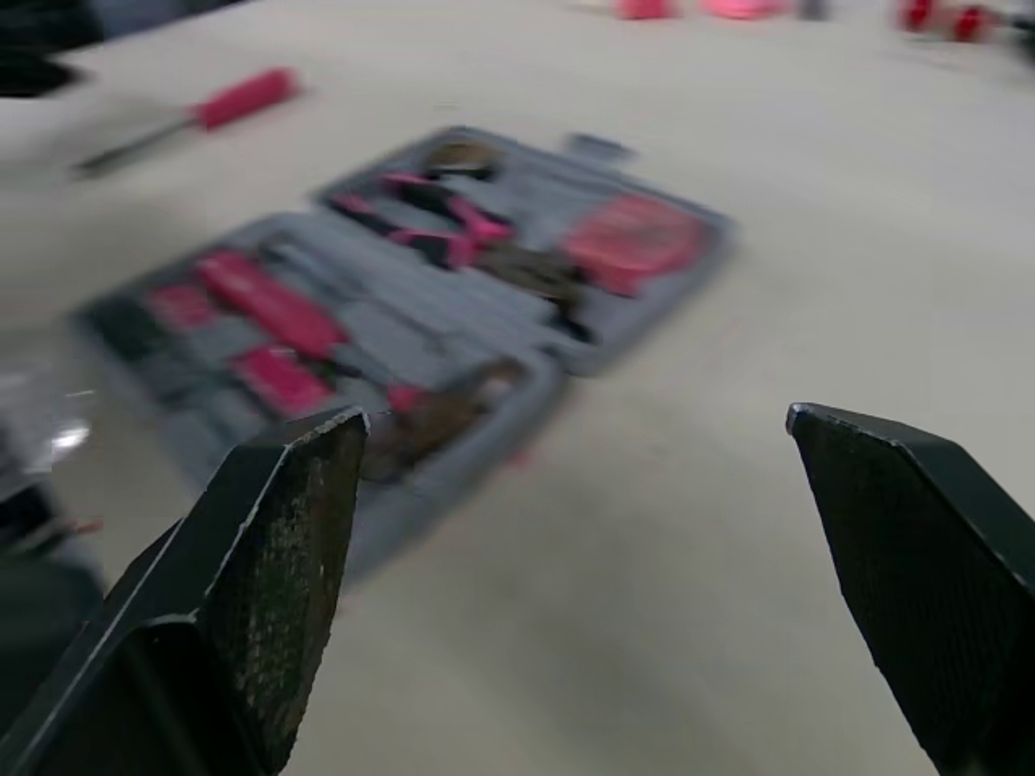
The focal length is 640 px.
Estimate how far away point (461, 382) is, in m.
0.233
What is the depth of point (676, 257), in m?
0.277
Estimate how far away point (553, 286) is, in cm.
26.9
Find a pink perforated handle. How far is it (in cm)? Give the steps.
Position in the image: (270, 88)
Edges: (196, 119), (295, 77)
Apparent span = sqrt((295 - 196)^2 + (119 - 77)^2) = 108 px
Actual span: about 8.4 cm
Depth = focal length * actual span / apparent span = 640 * 8.4 / 108 = 49.8 cm
